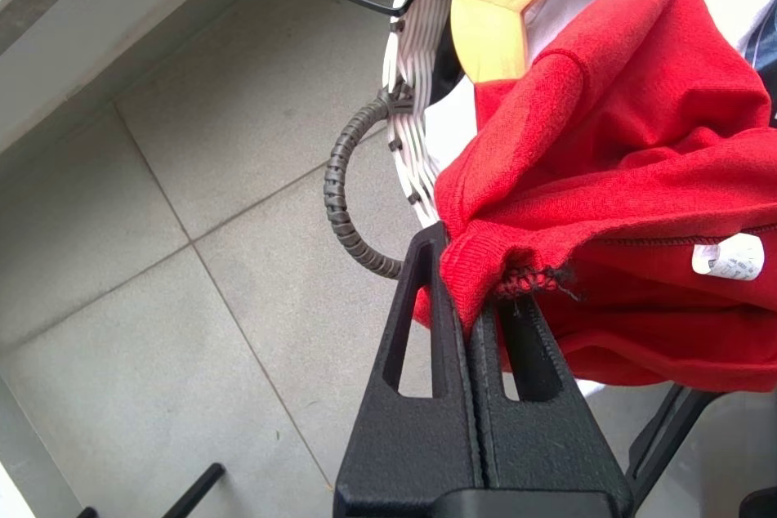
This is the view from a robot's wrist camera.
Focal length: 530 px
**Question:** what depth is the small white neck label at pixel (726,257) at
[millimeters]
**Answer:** 160

